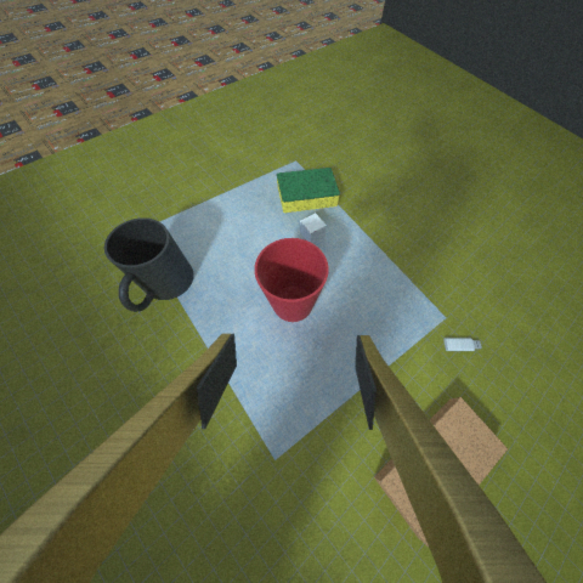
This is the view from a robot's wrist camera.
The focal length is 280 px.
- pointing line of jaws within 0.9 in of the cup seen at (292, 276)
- no
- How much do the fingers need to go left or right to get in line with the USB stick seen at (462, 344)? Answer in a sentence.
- The arm's lateral step to align the jaws with the USB stick seen at (462, 344) is 22.1 cm to the right.
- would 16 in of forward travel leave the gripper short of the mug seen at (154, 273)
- no
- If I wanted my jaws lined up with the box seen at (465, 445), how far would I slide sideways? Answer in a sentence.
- The left-right offset of the box seen at (465, 445) with respect to the end effector is 18.5 cm to the right.
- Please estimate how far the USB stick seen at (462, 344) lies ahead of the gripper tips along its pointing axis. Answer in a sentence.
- Along the gripper's pointing direction, the USB stick seen at (462, 344) lies ahead of the fingertips by 24.0 cm.
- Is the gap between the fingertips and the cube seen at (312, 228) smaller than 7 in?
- no
